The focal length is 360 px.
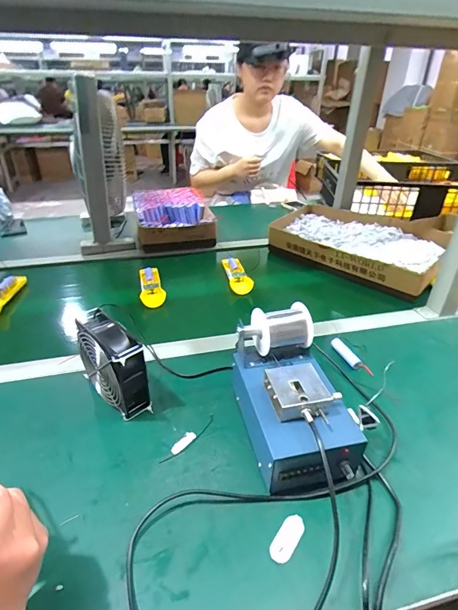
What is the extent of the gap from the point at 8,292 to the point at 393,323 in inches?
31.07

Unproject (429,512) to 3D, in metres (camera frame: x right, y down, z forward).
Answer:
(0.227, 0.236, 0.408)

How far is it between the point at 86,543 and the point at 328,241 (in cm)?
81.5

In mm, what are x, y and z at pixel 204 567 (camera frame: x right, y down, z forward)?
(-25, 261, 358)

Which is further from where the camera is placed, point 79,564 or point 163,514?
point 163,514

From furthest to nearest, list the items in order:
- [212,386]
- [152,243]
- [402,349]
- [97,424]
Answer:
[152,243] > [402,349] > [212,386] > [97,424]

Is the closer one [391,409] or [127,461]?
[127,461]

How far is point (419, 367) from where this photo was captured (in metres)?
0.60

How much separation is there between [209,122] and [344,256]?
2.358ft

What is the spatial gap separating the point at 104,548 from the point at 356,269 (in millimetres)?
715

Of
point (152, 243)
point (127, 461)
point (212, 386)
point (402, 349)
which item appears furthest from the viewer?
point (152, 243)

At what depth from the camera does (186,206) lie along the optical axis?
112.3cm

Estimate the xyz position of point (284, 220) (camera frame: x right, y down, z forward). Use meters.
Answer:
(0.157, -0.240, 1.019)

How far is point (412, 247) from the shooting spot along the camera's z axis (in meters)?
0.86

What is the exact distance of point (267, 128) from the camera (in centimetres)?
130.8

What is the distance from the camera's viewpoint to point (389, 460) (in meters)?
0.46

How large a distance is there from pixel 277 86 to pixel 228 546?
1.26 metres

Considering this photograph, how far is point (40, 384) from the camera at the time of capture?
1.816ft

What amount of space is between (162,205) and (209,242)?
0.757ft

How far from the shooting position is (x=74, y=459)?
452 mm

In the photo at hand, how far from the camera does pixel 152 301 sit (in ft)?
2.49

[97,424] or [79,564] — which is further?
[97,424]

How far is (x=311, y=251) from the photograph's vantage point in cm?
90.0
